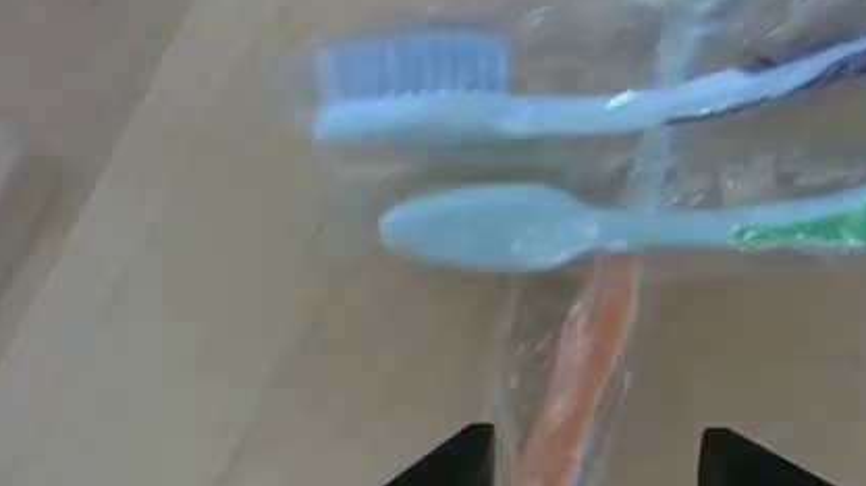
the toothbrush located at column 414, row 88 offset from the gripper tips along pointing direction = 2.8 centimetres.
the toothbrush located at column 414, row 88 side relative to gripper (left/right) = Left.
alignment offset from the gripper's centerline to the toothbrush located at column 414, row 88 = 3.1 centimetres left, 5.6 centimetres up.
